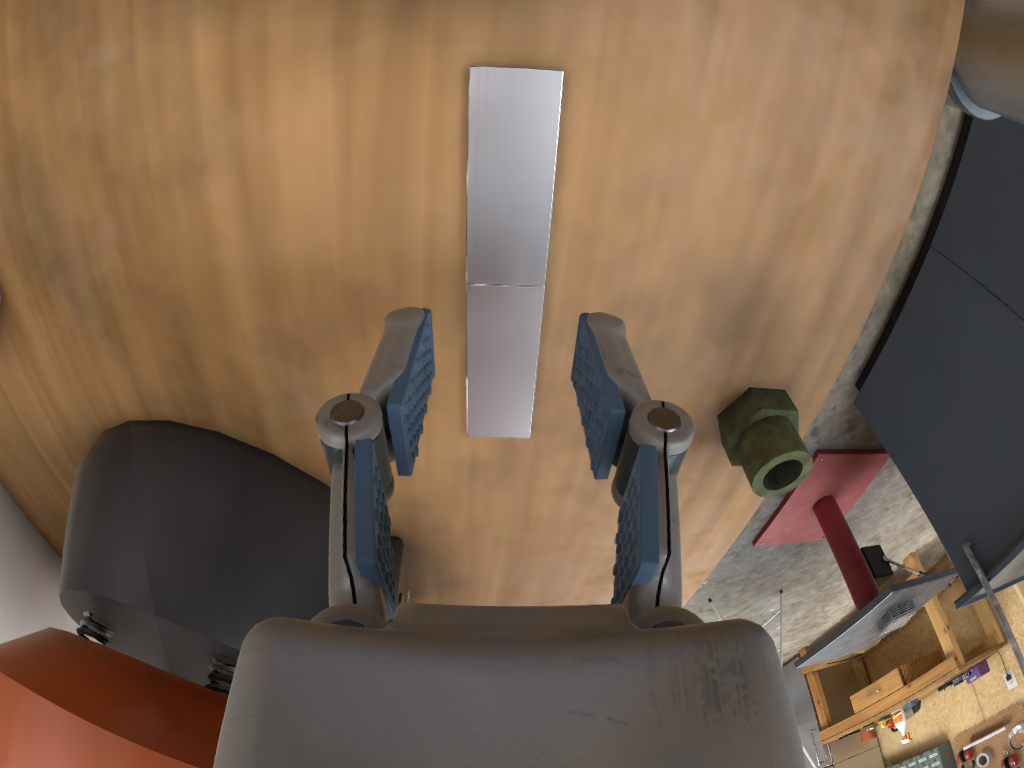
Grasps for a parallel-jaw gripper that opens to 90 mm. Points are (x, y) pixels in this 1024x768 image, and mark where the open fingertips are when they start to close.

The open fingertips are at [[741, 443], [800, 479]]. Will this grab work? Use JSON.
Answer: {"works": false, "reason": "finger_hits_object"}

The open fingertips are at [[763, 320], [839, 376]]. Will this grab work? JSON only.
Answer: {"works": false, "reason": "misses"}

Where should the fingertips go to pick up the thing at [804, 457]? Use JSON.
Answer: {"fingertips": [[704, 458], [811, 395]]}

